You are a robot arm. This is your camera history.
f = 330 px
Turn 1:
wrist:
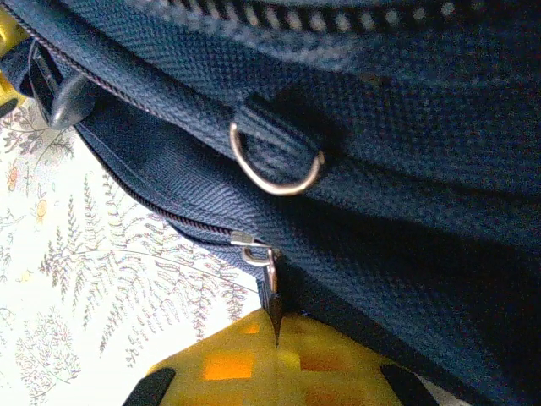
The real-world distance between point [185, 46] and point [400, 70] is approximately 4.1 cm.
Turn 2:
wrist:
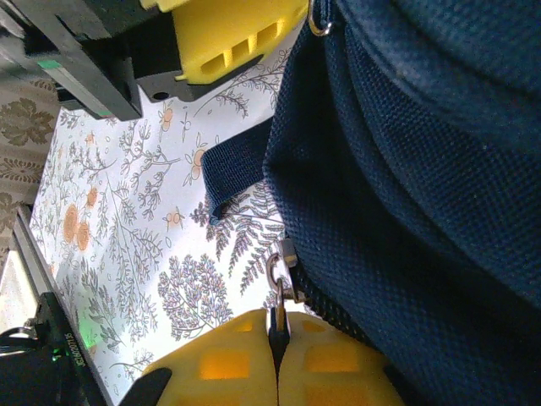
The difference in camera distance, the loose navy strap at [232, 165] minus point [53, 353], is -13.3 cm.
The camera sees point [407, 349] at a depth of 6.6 cm.
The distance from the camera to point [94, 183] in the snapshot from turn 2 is 31.9 cm.
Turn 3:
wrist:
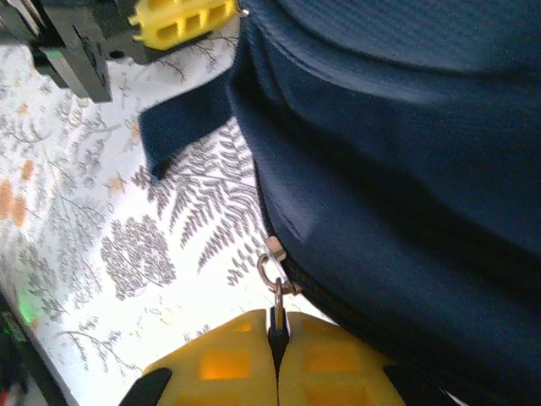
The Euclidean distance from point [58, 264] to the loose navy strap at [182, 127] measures 17.7 cm.
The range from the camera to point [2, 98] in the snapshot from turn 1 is 14.0 cm.
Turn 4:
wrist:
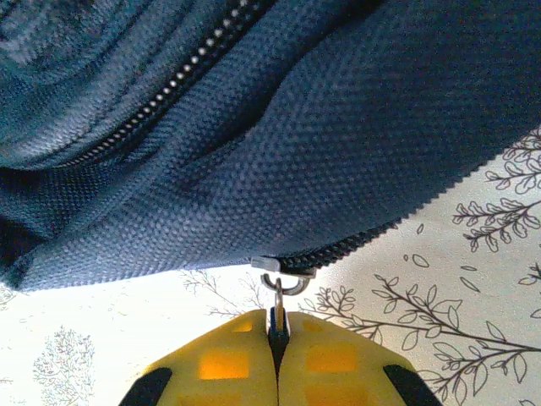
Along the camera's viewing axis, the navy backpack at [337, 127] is 6.1 cm out.
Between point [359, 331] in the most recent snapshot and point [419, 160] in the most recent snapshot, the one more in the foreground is point [419, 160] in the most recent snapshot.
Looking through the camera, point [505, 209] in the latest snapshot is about 9.1 cm away.
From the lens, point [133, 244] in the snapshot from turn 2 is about 25.4 cm away.
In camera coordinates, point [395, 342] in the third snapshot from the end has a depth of 6.8 cm.
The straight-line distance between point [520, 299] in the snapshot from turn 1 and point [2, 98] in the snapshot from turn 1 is 19.0 cm.
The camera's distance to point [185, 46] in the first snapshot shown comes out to 6.5 cm.
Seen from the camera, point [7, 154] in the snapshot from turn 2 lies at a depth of 46.1 cm.
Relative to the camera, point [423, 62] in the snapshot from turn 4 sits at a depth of 5.8 cm.
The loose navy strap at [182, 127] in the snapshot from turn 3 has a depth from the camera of 16.4 cm.
